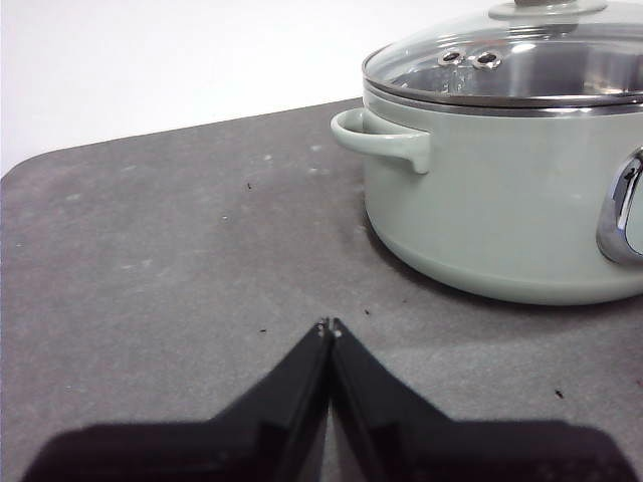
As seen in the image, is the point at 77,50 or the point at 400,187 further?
the point at 77,50

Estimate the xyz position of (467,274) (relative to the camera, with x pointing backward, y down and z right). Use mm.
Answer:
(-286, 21, 87)

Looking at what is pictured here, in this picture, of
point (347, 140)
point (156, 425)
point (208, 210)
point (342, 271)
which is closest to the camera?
point (156, 425)

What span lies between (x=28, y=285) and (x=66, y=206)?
0.160m

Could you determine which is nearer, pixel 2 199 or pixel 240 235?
pixel 240 235

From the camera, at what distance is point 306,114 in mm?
726

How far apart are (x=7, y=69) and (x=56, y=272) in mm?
420

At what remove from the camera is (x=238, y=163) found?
58.5cm

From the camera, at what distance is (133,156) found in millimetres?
649

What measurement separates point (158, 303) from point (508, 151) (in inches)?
10.61

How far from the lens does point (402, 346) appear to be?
0.284m

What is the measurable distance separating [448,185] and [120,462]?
0.237 meters

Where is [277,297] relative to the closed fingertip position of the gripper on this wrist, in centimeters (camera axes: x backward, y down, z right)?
(-20.9, 1.5, -3.8)

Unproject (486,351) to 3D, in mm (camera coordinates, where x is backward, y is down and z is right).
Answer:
(-272, 66, 94)

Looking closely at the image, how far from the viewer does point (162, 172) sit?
585mm

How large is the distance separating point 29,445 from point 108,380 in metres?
0.052

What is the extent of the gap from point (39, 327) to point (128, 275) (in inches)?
2.92

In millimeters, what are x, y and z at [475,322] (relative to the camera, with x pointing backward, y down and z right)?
(-293, 52, 94)

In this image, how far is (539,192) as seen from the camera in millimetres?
238

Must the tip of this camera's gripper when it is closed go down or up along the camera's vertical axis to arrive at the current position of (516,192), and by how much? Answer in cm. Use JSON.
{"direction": "up", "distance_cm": 5.3}

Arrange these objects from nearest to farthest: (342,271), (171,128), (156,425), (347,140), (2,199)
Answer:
(156,425) → (347,140) → (342,271) → (2,199) → (171,128)

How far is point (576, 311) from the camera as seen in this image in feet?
0.950

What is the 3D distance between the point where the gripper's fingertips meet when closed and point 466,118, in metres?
0.156

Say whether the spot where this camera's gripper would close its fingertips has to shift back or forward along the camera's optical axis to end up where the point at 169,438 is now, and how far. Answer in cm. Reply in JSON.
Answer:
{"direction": "back", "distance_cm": 7.8}

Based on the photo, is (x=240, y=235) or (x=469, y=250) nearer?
(x=469, y=250)

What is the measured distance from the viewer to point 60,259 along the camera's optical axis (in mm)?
427

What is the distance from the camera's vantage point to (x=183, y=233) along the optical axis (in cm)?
44.2
